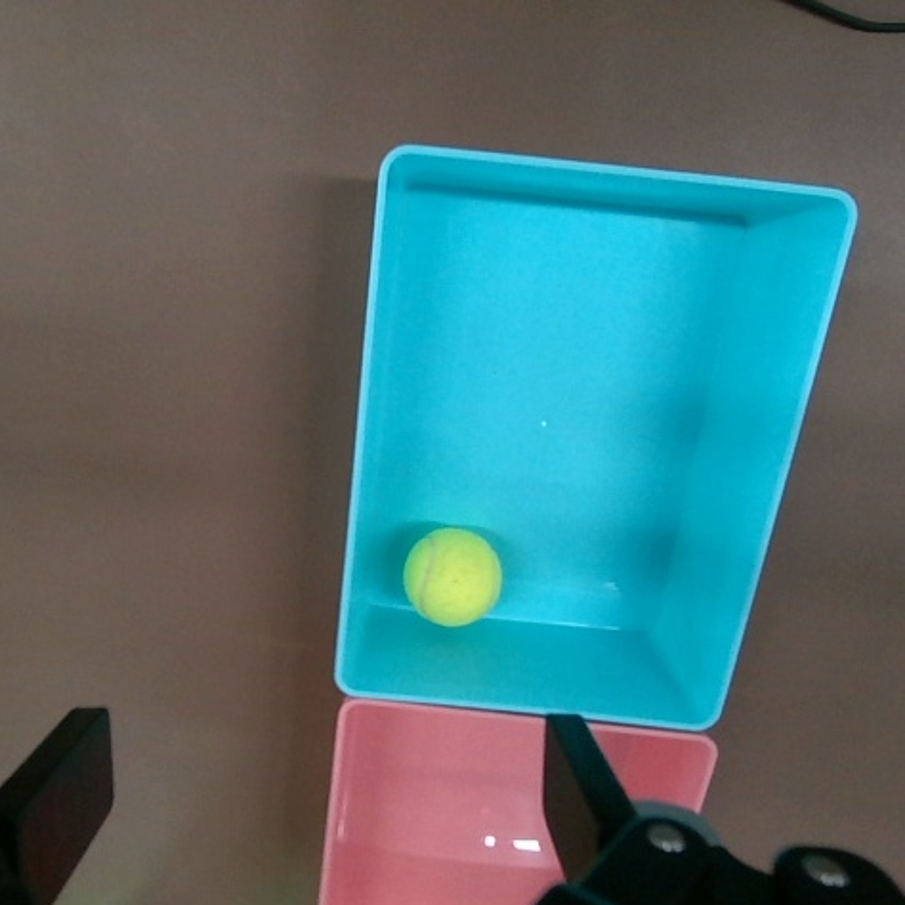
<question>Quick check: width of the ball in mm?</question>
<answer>65</answer>
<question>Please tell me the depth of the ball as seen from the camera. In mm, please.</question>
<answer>481</answer>
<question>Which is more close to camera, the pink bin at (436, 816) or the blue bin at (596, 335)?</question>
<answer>blue bin</answer>
